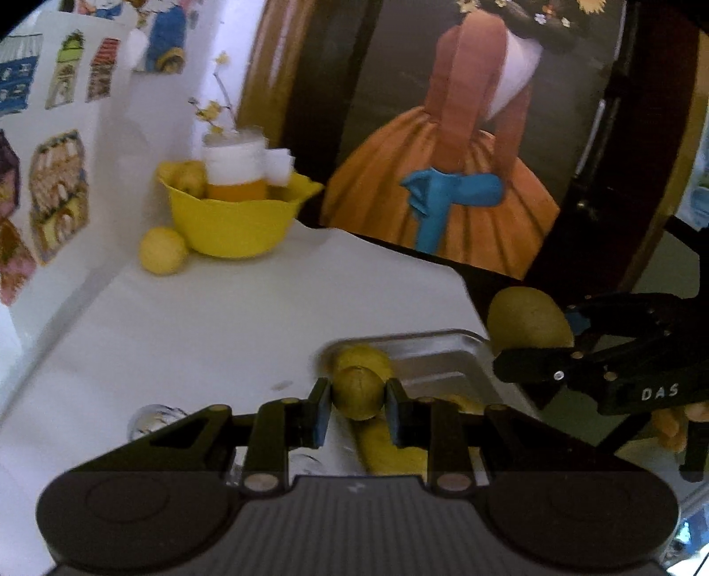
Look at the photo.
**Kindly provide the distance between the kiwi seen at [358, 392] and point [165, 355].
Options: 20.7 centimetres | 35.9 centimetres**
20.7 centimetres

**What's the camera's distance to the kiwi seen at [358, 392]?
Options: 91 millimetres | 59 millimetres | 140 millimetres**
140 millimetres

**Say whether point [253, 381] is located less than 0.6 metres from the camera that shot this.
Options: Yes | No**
Yes

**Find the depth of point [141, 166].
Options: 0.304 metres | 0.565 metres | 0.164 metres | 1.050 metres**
0.304 metres

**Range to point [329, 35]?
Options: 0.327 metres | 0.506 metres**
0.506 metres

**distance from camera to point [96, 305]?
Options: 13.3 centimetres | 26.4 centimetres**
26.4 centimetres

